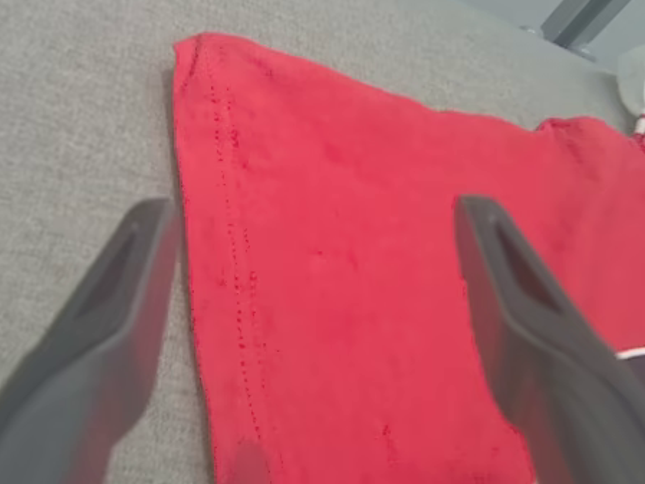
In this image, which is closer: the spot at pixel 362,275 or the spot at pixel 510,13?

spot at pixel 362,275

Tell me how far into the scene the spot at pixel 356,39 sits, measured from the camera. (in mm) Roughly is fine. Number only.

299

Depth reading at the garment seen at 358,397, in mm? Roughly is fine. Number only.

189

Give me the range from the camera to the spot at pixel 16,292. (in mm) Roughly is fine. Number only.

168

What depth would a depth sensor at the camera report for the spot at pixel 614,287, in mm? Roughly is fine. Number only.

259

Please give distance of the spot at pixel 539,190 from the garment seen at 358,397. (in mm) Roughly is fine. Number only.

124

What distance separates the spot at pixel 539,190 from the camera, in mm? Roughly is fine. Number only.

270

